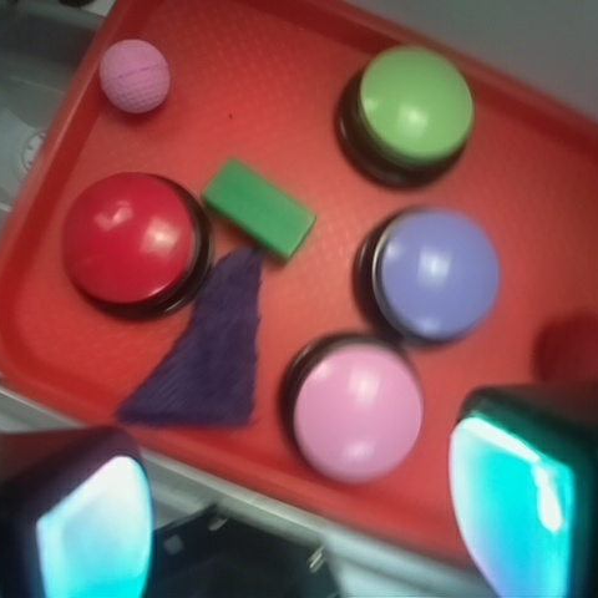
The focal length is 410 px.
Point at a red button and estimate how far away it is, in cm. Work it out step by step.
Position in the image: (128, 231)
Edges: (64, 238), (194, 238)
Span in pixels = 194 − 64 = 130 px
Real span ≈ 6.9 cm
Distance from the camera = focal length × real span ÷ span in pixels = 410 × 6.9 ÷ 130 = 21.8 cm
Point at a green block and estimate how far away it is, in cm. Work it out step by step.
Position in the image: (239, 193)
Edges: (214, 177), (303, 240)
Span in pixels = √((303 − 214)² + (240 − 177)²) = 109 px
Real span ≈ 5.9 cm
Distance from the camera = focal length × real span ÷ span in pixels = 410 × 5.9 ÷ 109 = 22.2 cm
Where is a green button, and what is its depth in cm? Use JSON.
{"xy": [416, 102], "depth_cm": 23.5}
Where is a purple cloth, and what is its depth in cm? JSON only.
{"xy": [199, 385], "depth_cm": 23.1}
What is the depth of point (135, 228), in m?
0.212
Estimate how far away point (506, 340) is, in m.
0.264
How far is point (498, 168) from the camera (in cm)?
27.2
